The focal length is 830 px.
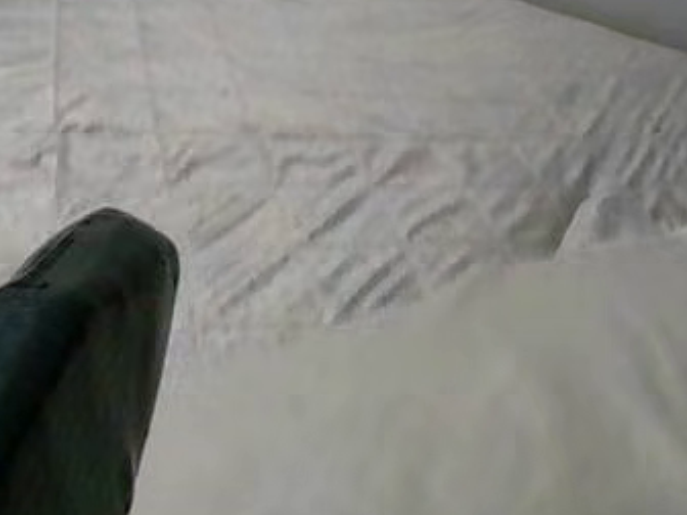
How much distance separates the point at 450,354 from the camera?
1.269ft

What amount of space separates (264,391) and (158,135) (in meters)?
0.483

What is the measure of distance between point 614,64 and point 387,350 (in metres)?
0.824

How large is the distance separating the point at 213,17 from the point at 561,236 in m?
0.548

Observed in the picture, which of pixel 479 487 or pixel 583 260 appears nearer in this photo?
pixel 479 487

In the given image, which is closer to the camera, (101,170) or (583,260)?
(583,260)

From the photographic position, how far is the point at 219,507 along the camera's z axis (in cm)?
31.1

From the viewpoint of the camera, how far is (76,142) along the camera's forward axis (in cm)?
77.3

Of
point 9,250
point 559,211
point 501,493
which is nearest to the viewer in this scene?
point 501,493

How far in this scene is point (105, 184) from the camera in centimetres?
72.4

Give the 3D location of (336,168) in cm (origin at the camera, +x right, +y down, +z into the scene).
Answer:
(-0.6, -8.5, 79.4)

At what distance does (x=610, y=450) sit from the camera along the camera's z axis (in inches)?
13.08

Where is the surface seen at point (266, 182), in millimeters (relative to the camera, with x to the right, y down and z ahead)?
(-68, -68, 759)

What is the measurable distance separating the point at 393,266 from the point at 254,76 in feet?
1.154

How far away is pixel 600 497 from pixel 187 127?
1.976 feet

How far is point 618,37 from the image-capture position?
116.9cm

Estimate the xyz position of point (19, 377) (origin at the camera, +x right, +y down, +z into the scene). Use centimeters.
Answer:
(-2.4, 0.9, 6.5)

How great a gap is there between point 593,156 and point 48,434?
0.868 m

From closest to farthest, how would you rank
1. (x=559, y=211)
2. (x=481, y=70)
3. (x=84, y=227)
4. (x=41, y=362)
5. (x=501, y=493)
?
(x=41, y=362)
(x=84, y=227)
(x=501, y=493)
(x=559, y=211)
(x=481, y=70)

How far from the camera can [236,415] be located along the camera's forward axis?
0.358 metres

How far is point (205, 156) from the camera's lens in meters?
0.781

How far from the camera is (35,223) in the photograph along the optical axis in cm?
67.2

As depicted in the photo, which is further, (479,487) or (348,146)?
(348,146)
